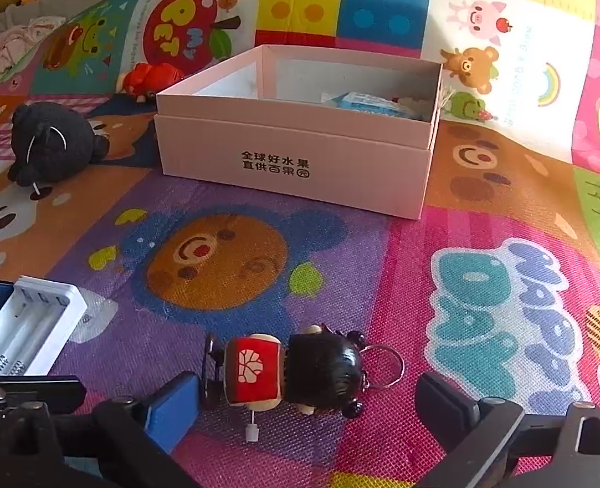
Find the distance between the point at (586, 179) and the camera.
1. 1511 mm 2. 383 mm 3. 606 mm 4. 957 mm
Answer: 2.
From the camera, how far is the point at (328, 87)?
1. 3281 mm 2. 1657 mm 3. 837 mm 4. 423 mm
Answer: 4.
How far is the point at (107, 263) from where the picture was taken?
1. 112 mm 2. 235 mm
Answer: 2.
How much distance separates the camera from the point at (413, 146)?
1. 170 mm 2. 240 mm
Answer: 2.
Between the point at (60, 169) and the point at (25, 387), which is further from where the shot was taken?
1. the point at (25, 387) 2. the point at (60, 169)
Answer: 2.
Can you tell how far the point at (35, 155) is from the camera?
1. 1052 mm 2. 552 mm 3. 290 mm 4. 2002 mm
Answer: 3.
